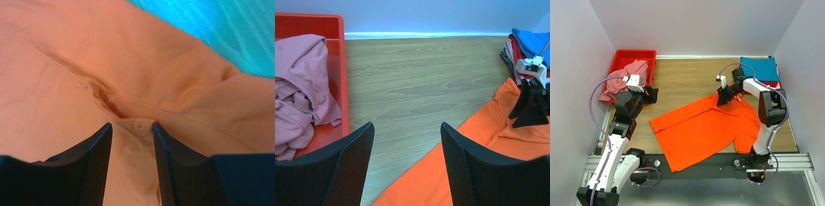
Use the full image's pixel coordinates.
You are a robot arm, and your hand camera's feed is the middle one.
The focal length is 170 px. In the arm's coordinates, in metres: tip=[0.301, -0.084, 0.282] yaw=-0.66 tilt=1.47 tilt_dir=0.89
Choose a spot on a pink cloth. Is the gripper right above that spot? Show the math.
Pink cloth: pixel (301, 86)
Going straight down, the gripper lands at: (388, 180)
Error right in the image ≈ -0.184 m
Error up in the image ≈ 0.138 m
Image right, in the arm's axes = (cos(yaw), sin(yaw)) = (cos(-0.66), sin(-0.66)) = (0.790, -0.613)
Image up, in the arm's axes = (-sin(yaw), cos(yaw)) = (0.613, 0.790)
Move = error right * image right + error up * image up = -0.184 * (0.790, -0.613) + 0.138 * (0.613, 0.790) = (-0.061, 0.222) m
Goal = tip + move = (0.301, -0.084) + (-0.061, 0.222) = (0.240, 0.138) m
Length of the move = sqrt((-0.061)^2 + 0.222^2) = 0.230 m
Lined up (within 0.02 m)? 0.230 >= 0.02, so no
